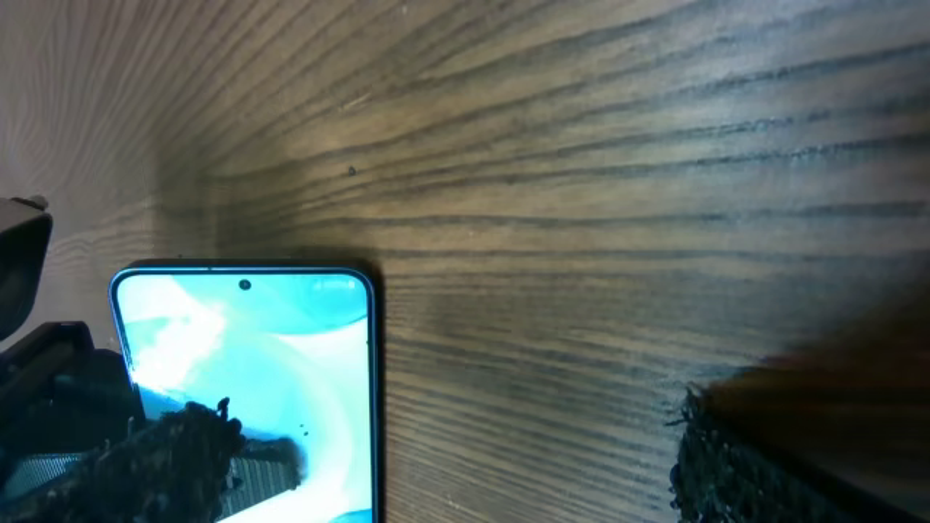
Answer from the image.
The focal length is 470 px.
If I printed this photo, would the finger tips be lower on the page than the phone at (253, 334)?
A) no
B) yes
B
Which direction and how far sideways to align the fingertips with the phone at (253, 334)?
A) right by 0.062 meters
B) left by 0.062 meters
B
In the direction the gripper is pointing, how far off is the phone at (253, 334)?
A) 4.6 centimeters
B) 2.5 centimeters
A
